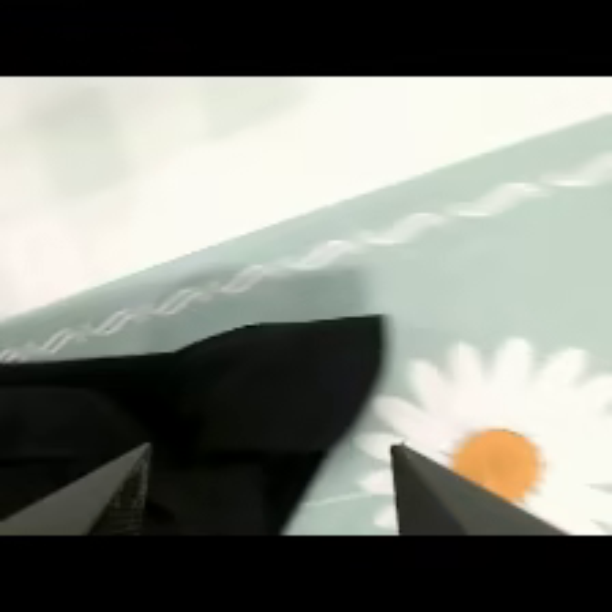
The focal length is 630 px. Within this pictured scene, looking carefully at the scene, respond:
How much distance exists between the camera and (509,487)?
0.281m

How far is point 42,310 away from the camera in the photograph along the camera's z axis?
0.322 m

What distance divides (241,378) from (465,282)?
0.107 m

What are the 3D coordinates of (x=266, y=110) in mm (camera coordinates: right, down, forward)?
(0, -97, 265)

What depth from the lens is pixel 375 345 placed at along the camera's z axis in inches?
10.87

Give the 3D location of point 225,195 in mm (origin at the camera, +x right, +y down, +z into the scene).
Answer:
(-18, -65, 281)

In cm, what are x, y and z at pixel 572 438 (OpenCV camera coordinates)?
(13.2, 4.2, 27.0)

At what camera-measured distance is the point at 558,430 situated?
27.1 cm

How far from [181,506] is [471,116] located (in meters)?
0.218

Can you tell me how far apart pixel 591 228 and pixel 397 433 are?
4.64 inches

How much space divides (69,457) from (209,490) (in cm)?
7.2

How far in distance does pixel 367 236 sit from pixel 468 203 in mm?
43

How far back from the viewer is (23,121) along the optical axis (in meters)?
0.293

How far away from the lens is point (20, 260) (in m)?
0.316

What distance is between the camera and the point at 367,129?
10.14 inches

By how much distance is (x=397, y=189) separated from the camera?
26.2 cm

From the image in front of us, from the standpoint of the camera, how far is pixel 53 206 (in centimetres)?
30.3

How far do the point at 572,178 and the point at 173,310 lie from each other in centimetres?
18.1
